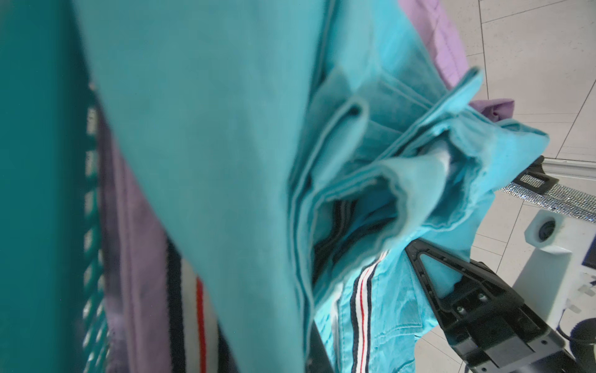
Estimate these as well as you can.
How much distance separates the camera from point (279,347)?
0.063 metres
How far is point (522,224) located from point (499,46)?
0.591 metres
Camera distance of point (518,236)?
0.626 metres
